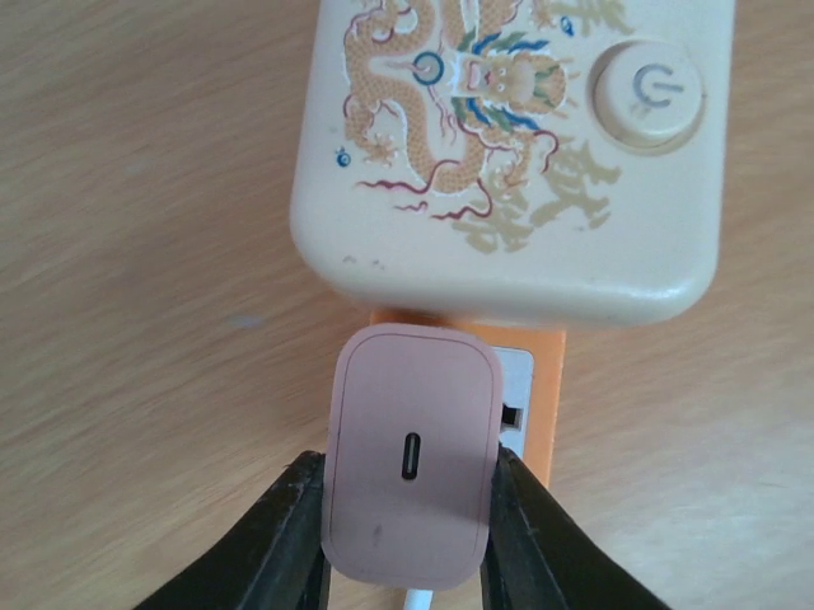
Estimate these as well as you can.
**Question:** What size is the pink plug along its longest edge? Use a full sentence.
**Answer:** Physically, the pink plug is about 4.1 cm in length.

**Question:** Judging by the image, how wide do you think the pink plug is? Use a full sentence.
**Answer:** From the image, the width of the pink plug is estimated at 2.7 cm.

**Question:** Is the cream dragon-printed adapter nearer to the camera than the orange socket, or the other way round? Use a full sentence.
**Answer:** Of the orange socket and the cream dragon-printed adapter, nearest the camera position is the cream dragon-printed adapter.

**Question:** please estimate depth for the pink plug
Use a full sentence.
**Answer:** Relative to the camera, the pink plug sits at a depth of 7.8 cm.

